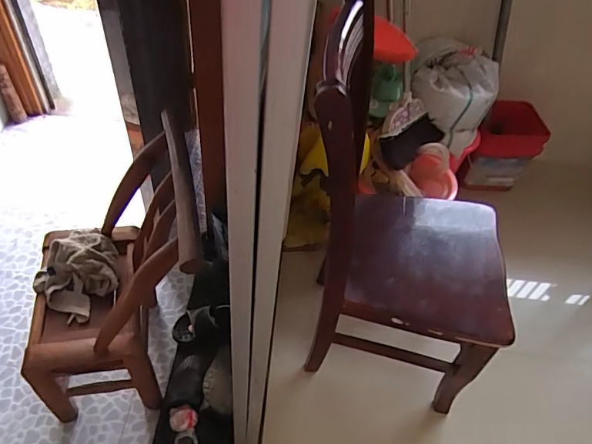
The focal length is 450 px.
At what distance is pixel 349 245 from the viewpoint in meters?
1.288

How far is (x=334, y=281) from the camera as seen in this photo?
3.998ft

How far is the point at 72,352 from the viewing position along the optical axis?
99.1cm

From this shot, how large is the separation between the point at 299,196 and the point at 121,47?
90.0 cm

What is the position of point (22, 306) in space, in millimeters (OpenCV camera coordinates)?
(-989, 307, 1513)

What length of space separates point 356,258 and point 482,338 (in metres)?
0.339

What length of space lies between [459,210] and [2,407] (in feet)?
4.889

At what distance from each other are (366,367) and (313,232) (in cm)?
56.7

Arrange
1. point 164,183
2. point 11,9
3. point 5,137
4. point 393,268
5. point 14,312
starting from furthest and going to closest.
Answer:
point 5,137
point 11,9
point 14,312
point 393,268
point 164,183

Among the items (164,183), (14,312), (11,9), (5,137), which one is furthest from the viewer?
(5,137)

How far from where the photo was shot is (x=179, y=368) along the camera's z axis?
4.520ft

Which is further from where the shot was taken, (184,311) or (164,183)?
(184,311)

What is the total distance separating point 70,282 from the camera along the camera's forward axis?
44.05 inches

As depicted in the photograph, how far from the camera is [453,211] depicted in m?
1.359

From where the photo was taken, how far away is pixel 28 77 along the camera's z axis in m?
2.247

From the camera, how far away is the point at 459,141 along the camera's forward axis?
1.822 m

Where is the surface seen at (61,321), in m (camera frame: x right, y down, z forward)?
(-0.596, 0.253, 1.072)

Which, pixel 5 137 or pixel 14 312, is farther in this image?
pixel 5 137

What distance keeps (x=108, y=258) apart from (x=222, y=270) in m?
0.470

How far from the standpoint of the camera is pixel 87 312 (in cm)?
109.5

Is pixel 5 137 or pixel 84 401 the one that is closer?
pixel 84 401

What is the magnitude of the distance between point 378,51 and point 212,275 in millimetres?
909

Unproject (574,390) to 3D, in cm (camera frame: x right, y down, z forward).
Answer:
(97.6, 60.1, 172.3)
